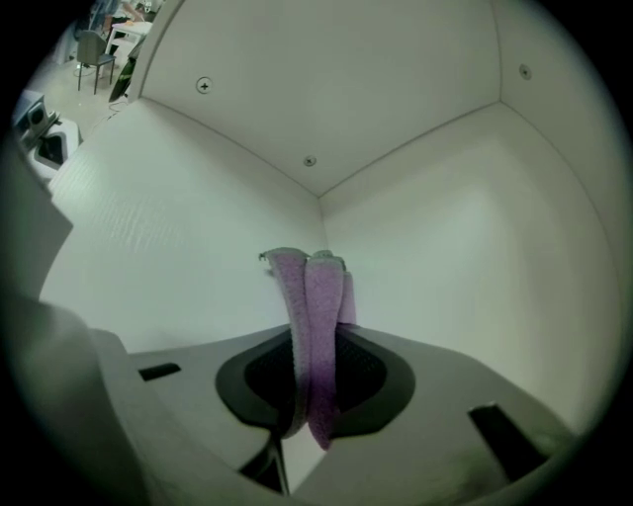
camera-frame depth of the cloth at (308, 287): 3.7 inches
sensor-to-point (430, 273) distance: 4.5 inches
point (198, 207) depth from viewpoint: 3.5 inches
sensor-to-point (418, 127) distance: 4.9 inches
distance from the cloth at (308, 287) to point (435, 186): 6.2 inches
